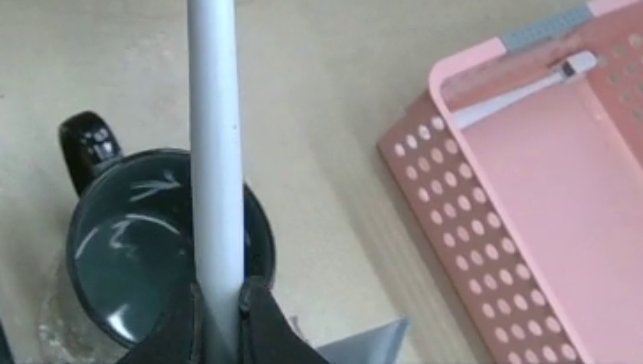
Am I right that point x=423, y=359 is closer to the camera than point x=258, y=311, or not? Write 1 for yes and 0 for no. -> 0
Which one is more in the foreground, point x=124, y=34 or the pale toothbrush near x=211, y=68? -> the pale toothbrush near x=211, y=68
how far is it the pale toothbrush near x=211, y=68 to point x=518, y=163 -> 42.9cm
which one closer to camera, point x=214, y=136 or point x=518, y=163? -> point x=214, y=136
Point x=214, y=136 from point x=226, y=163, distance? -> 0.5cm
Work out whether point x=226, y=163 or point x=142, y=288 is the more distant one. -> point x=142, y=288
